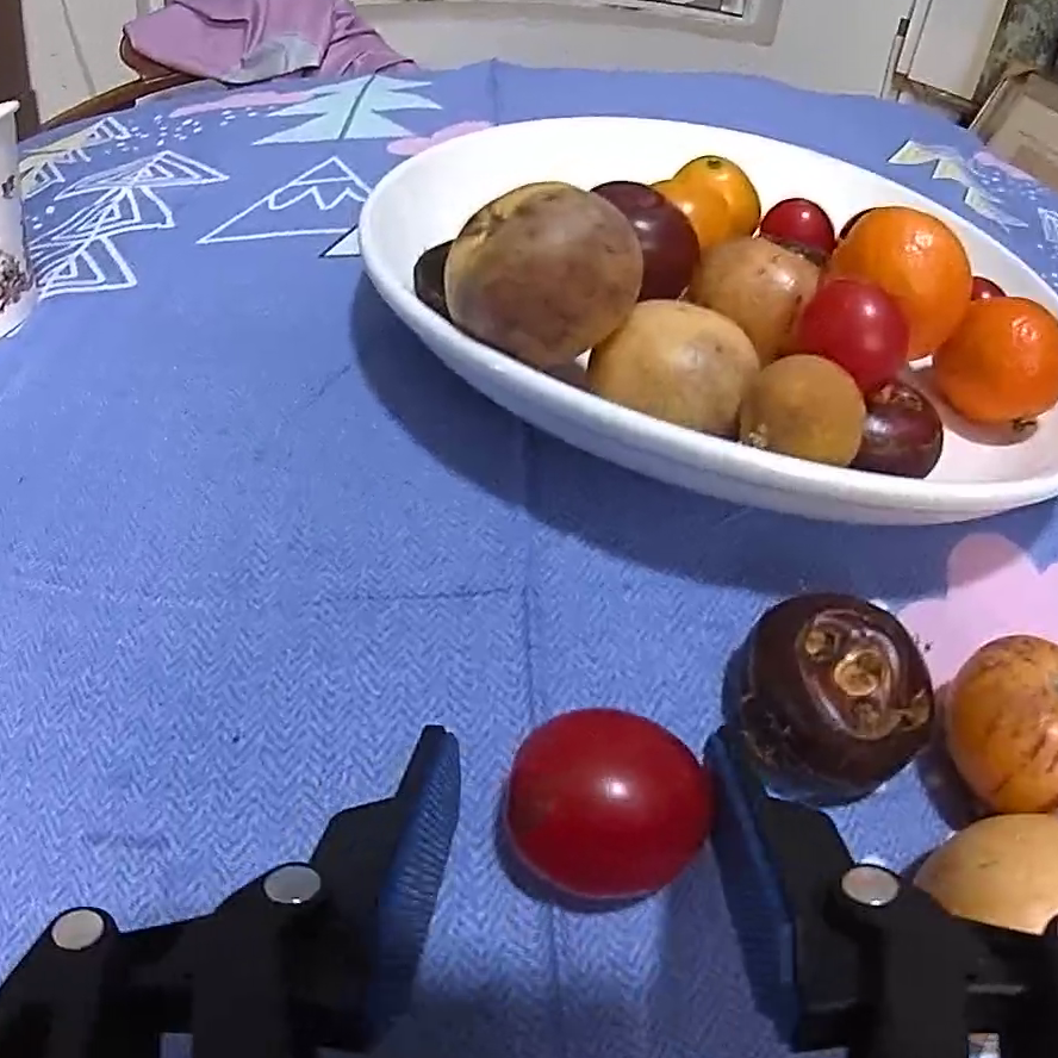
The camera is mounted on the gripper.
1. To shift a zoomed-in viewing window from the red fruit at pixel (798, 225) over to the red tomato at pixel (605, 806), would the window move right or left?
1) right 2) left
2
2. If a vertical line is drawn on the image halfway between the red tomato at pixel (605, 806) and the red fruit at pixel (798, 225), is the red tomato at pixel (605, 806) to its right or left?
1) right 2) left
2
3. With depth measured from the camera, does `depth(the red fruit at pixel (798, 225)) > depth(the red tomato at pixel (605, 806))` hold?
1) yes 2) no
1
